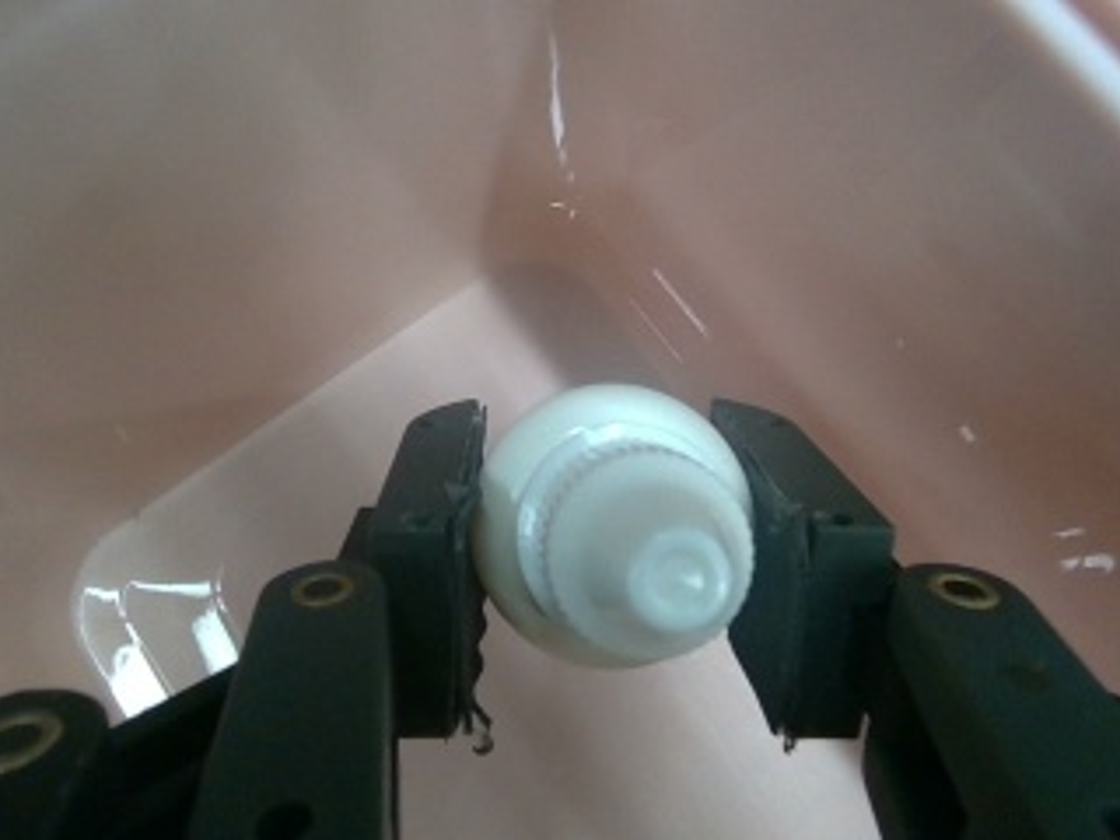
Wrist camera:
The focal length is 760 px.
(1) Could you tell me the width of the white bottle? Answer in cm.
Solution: 2.9 cm
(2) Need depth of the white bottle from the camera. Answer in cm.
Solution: 7.6 cm
